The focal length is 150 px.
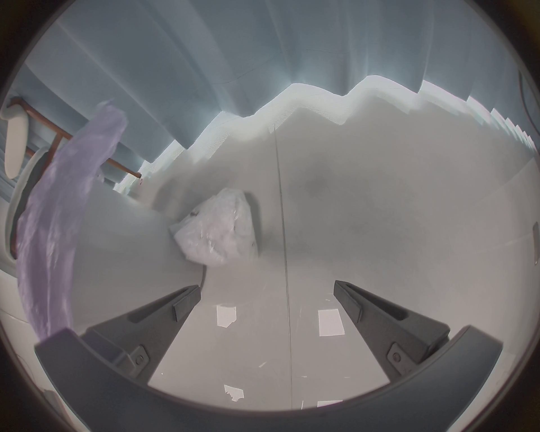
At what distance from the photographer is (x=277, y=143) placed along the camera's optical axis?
11.00 inches

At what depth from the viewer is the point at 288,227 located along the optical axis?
21.8 centimetres

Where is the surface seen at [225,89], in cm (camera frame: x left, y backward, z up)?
(8.4, -22.1, 24.3)

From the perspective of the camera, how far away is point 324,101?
27.4cm

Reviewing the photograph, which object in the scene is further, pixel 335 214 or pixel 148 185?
pixel 148 185

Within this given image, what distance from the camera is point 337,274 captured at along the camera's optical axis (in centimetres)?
17.5

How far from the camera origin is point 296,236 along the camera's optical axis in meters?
0.210

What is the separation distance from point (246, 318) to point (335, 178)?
10.05 inches

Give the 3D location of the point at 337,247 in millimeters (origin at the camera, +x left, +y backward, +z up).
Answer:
(-93, -185, -42)

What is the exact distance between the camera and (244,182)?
0.276 meters

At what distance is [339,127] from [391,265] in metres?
0.255

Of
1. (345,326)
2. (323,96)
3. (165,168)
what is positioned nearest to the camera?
(345,326)

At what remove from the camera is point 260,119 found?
32.2 centimetres

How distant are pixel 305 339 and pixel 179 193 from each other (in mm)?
398

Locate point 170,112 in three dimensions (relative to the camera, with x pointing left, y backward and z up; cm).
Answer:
(22.1, -24.7, 23.3)

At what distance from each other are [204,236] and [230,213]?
2.07 inches

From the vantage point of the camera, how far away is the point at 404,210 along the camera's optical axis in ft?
0.540

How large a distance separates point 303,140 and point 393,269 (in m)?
0.260

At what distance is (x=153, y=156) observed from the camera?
0.400m

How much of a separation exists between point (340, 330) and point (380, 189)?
0.206 m

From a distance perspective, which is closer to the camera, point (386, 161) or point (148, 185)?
point (386, 161)

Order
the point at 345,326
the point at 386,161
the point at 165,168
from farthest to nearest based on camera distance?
the point at 165,168, the point at 386,161, the point at 345,326

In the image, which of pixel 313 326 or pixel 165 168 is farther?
pixel 165 168
